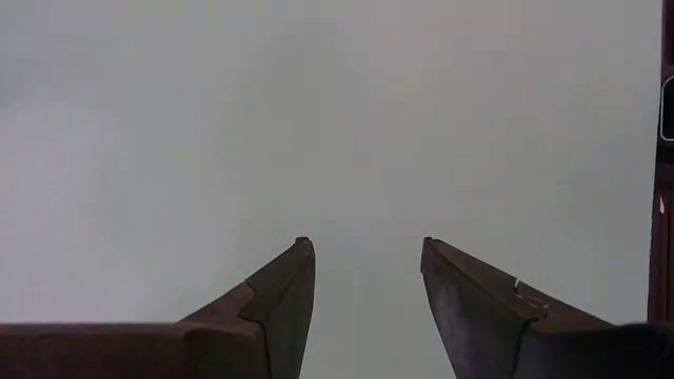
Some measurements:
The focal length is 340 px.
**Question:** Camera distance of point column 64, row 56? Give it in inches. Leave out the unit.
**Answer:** 8.7

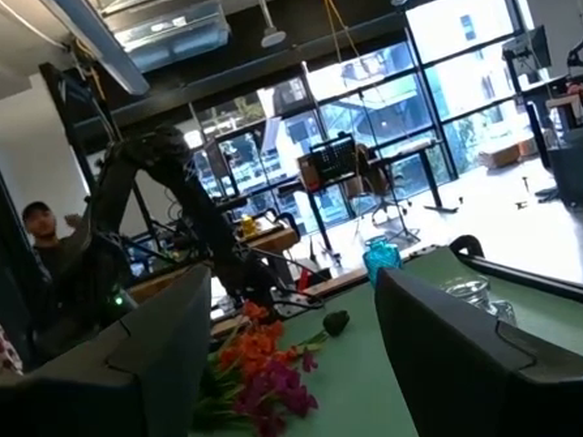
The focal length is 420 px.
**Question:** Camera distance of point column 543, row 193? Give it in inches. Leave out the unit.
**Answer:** 150.9

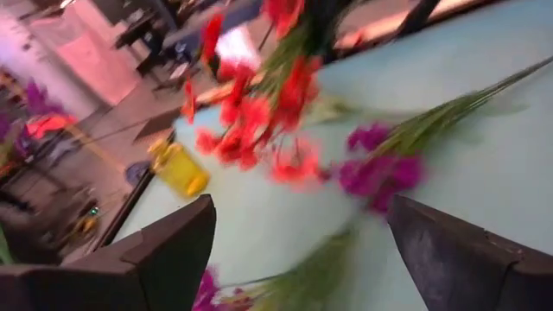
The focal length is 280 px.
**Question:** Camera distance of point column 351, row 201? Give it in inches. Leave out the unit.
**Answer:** 12.0

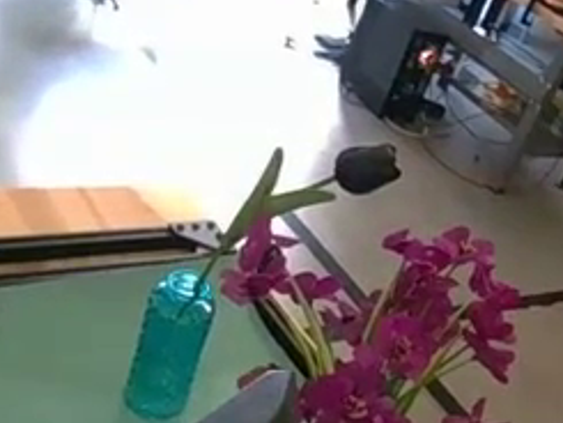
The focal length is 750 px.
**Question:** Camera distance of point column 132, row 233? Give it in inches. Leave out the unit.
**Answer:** 33.8

